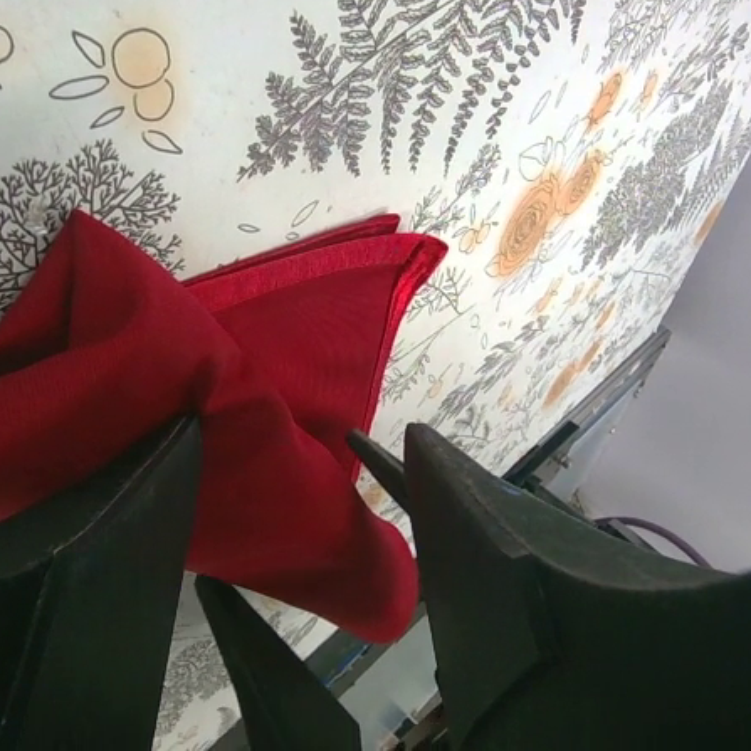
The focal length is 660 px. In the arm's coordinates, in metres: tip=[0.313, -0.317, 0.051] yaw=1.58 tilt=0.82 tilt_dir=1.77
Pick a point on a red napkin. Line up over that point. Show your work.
Red napkin: at (271, 346)
Where the gripper would land: (259, 405)
Gap right in the image ~ 0.019 m
Gap up in the image ~ -0.003 m
Image right, in the arm's axes = (cos(yaw), sin(yaw)) = (cos(1.58), sin(1.58)) = (-0.009, 1.000)
Image up, in the arm's axes = (-sin(yaw), cos(yaw)) = (-1.000, -0.009)
Move = gap right * image right + gap up * image up = 0.019 * (-0.009, 1.000) + (-0.003) * (-1.000, -0.009) = (0.003, 0.019) m
Target = tip + move = (0.313, -0.317) + (0.003, 0.019) = (0.316, -0.298) m
Distance to move = sqrt(0.003**2 + 0.019**2) = 0.019 m
Lined up before the move (within 0.02 m)? 0.019 < 0.02, so yes
